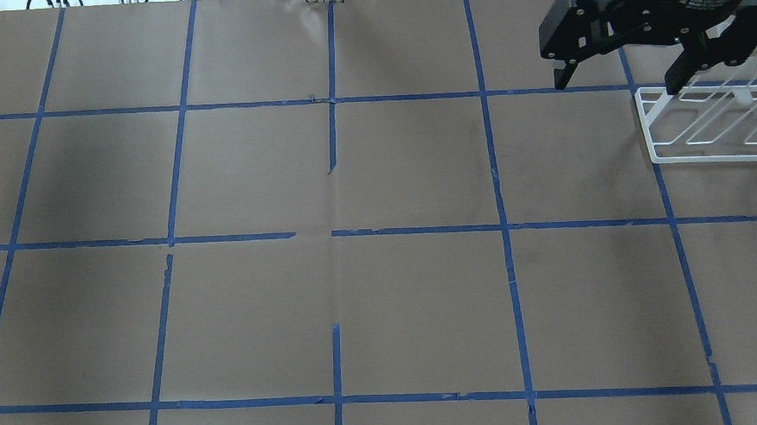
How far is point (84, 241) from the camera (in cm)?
90.0
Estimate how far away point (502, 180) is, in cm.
90.5
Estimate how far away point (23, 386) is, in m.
0.814
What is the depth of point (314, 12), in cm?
105.3
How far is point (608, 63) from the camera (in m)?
0.982
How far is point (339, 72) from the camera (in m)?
1.004
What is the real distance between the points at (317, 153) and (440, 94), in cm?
22.5
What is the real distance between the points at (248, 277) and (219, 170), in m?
0.188
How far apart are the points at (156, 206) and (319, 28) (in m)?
0.421
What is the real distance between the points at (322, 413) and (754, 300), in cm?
59.9
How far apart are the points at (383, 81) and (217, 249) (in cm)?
39.0
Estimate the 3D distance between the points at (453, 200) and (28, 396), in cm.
65.1
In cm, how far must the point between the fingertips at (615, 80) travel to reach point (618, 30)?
8.4
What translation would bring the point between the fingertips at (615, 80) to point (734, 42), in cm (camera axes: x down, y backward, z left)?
-1.3, 5.7, -6.2
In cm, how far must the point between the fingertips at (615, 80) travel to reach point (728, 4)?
13.5
